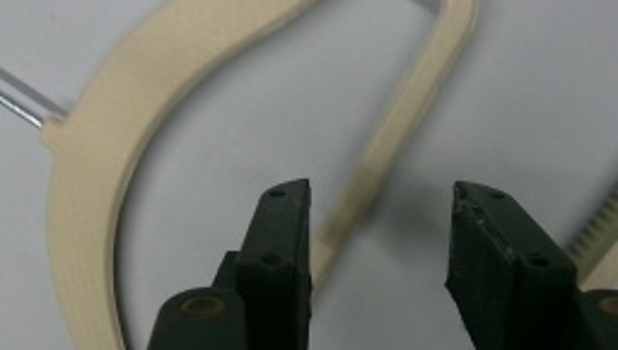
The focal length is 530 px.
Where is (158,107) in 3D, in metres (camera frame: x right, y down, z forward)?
(-0.036, -0.016, 0.128)

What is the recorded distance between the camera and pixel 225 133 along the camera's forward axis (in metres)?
0.126

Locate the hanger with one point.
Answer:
[189, 56]

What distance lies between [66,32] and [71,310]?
7.3cm

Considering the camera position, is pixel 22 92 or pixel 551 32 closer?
pixel 551 32

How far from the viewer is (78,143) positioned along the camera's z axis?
0.135 metres

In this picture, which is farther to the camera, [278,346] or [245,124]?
[245,124]

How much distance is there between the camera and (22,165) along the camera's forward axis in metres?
0.140

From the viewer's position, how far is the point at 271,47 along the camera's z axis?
0.120 m

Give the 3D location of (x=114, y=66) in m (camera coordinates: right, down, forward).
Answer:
(-0.046, -0.026, 0.129)

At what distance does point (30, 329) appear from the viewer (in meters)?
0.151

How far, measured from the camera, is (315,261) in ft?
0.417

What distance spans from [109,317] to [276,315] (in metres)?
0.085

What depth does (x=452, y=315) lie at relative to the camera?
122 mm

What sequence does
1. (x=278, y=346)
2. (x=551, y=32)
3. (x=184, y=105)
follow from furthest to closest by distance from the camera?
1. (x=184, y=105)
2. (x=551, y=32)
3. (x=278, y=346)

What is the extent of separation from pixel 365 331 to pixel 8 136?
10.4 cm

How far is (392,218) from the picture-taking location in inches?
4.75

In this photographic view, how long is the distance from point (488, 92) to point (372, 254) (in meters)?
0.045
